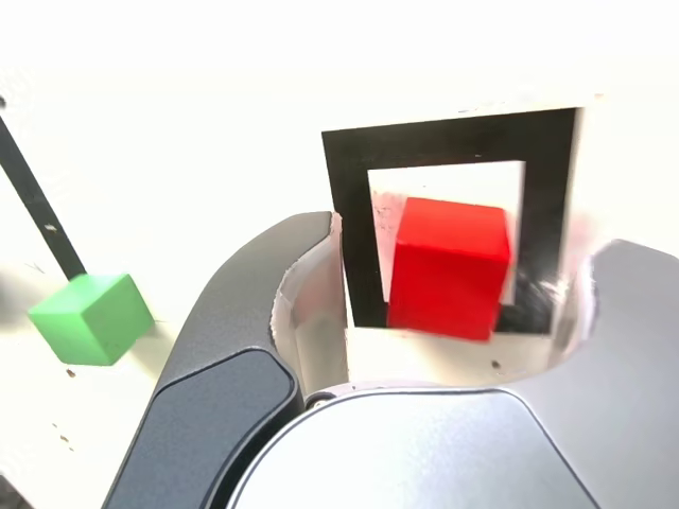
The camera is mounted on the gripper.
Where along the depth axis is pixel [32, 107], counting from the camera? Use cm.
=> 20.4
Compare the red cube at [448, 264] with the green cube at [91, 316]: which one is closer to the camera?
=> red cube
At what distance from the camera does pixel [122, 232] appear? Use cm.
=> 23.3
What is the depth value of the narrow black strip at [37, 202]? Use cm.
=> 23.8
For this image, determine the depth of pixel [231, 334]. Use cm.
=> 7.7
